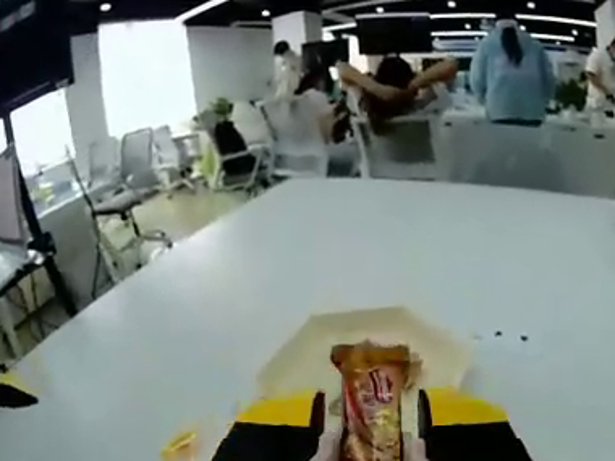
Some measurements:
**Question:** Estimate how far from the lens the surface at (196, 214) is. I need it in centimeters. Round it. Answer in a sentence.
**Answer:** The distance from the camera to the surface at (196, 214) is 342 cm.

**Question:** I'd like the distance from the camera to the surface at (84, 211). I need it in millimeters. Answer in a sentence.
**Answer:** Measured from the camera, the surface at (84, 211) is 1887 mm away.

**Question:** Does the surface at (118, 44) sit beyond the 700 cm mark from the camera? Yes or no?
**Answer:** No.

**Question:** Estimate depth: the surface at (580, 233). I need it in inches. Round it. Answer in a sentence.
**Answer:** The surface at (580, 233) appears at a camera distance of 21 in.

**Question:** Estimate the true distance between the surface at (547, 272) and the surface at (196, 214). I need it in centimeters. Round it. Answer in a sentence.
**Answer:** The vector from the surface at (547, 272) to the surface at (196, 214) has a length of 335 cm.

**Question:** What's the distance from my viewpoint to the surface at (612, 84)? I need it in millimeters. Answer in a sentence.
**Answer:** Measured from the camera, the surface at (612, 84) is 2214 mm away.

